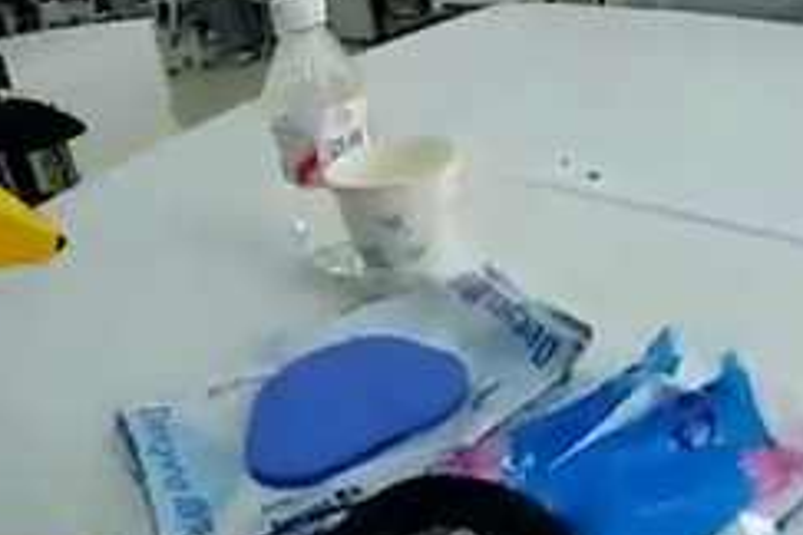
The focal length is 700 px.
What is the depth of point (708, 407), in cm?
26.9
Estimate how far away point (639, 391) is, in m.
0.275
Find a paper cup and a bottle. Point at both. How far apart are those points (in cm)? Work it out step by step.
Paper cup: at (394, 189), depth ≈ 36.9 cm
Bottle: at (312, 100), depth ≈ 39.8 cm
Offset across the image ≈ 7.8 cm
Depth offset = 39.8 - 36.9 = 2.9 cm
Distance = √(offset across the image² + depth offset²) = √(7.8² + 2.9²) = 8.3 cm
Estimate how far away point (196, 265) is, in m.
0.491
